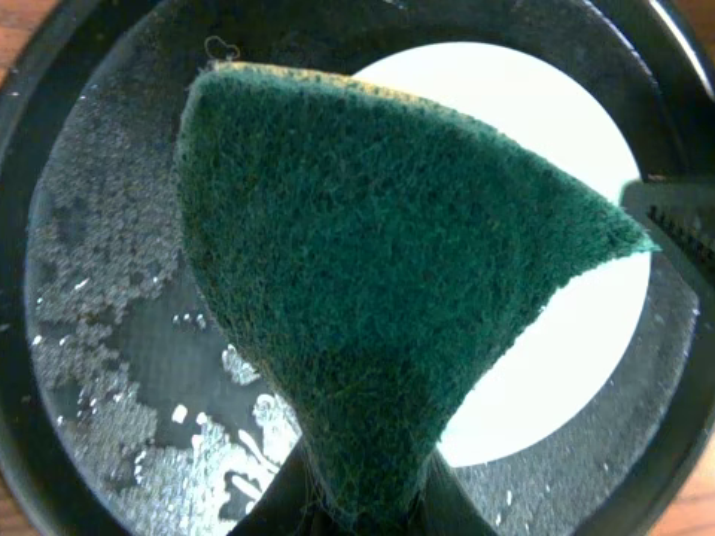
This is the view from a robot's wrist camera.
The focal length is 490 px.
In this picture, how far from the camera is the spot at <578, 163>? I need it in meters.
0.235 m
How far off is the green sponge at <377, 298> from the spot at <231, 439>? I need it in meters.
0.184 m
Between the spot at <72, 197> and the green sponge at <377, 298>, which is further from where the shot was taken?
The spot at <72, 197>
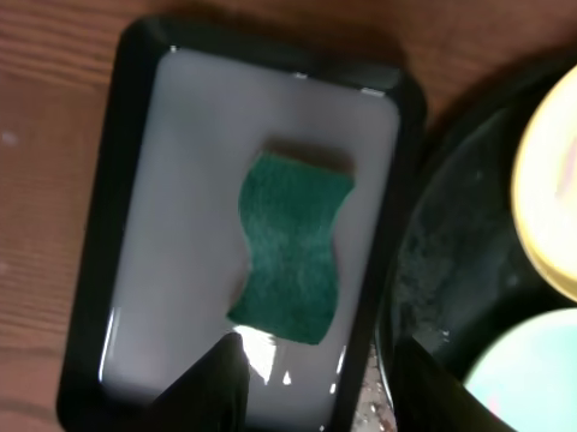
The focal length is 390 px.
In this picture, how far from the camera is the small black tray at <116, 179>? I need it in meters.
0.257 m
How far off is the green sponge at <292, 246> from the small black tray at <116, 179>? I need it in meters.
0.120 m
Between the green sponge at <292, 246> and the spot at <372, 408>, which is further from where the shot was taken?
The spot at <372, 408>
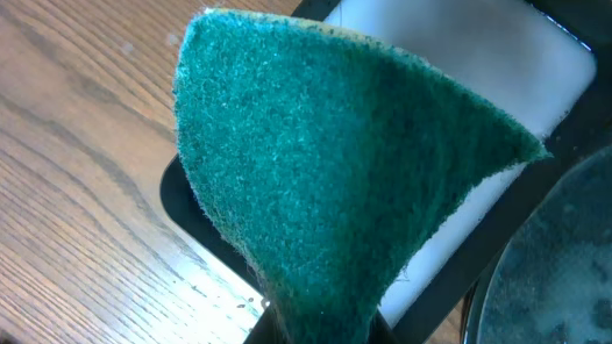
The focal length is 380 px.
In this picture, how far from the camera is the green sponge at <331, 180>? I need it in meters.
0.060 m
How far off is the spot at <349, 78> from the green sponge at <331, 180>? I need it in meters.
0.016 m
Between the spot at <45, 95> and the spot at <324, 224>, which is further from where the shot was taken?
The spot at <45, 95>
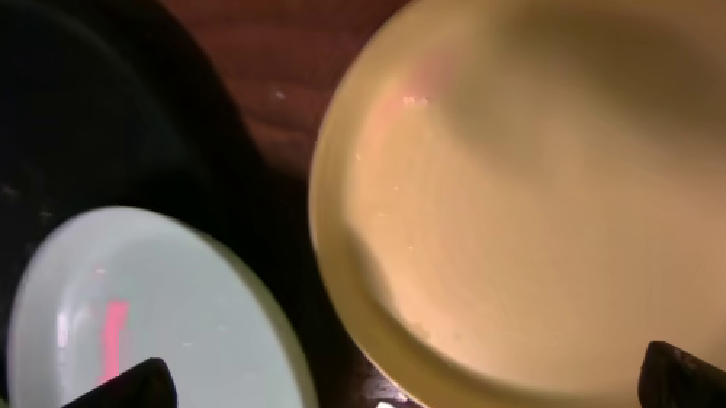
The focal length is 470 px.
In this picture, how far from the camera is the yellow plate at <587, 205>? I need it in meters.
0.181 m
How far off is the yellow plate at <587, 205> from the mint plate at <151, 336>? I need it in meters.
0.209 m
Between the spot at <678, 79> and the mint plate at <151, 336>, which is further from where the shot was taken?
The mint plate at <151, 336>
